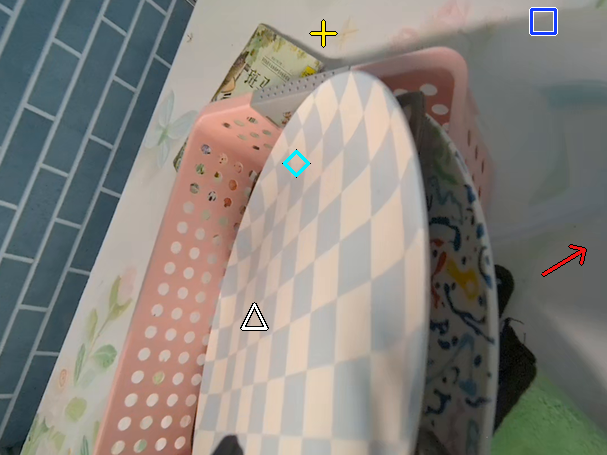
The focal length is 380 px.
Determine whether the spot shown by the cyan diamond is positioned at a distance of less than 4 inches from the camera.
No.
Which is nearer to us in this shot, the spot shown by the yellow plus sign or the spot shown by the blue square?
The spot shown by the blue square.
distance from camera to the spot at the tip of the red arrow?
7 inches.
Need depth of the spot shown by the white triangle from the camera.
9 inches.
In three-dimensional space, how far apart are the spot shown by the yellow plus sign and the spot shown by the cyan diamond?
8 inches.
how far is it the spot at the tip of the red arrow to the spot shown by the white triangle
7 inches.
